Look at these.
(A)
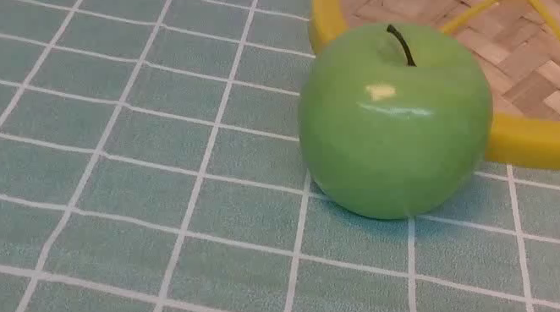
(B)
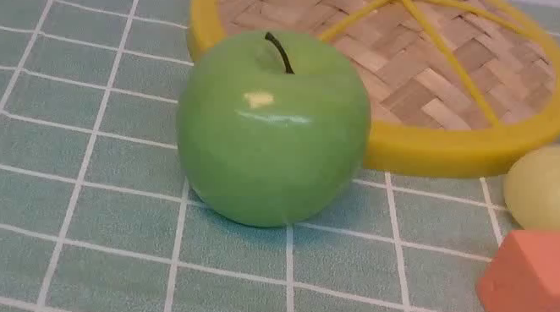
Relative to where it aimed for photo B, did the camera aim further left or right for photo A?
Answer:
left
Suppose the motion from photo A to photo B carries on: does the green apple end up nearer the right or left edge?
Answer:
left
